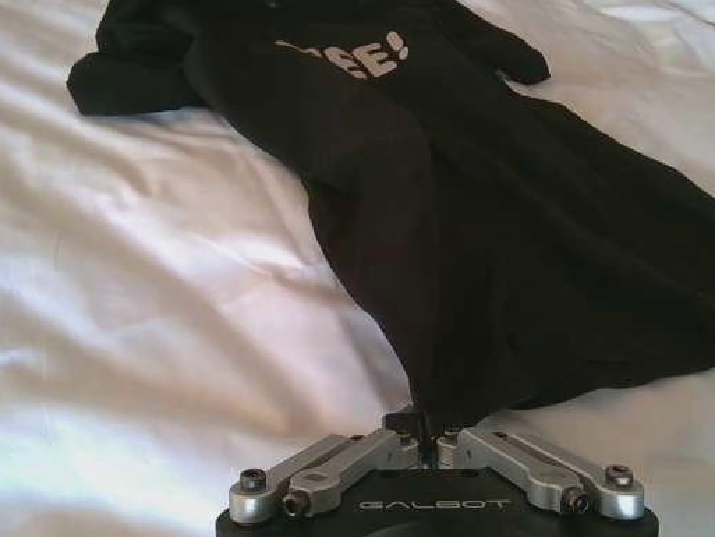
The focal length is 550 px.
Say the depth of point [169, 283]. 14.0 in
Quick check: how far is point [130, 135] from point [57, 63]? 6.4 in
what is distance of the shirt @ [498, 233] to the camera 16.4 in
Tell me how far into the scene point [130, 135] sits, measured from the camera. 18.5 in
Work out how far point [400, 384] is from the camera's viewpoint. 12.0 in
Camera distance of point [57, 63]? 22.0 in
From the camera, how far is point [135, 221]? 15.5 in
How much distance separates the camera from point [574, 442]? 11.6 in
